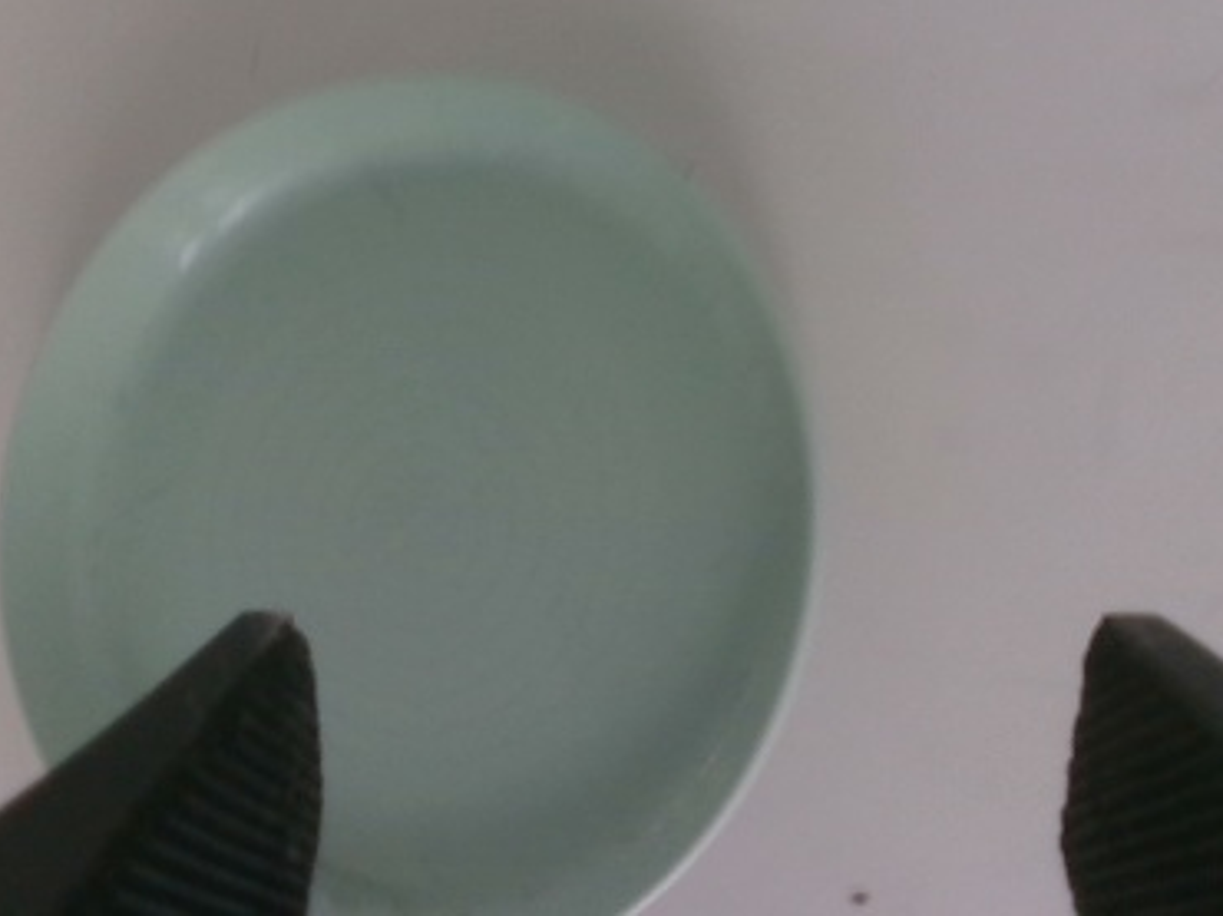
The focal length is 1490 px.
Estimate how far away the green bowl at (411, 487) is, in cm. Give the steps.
True span ~ 18.0 cm
Edges: (1, 496), (811, 496)
Span in pixels = 811 - 1 = 810 px
Distance = focal length * true span / span in pixels = 1490 * 18.0 / 810 = 33.1 cm
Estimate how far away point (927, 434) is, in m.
0.301
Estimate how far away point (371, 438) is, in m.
0.327
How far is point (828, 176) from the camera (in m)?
0.313
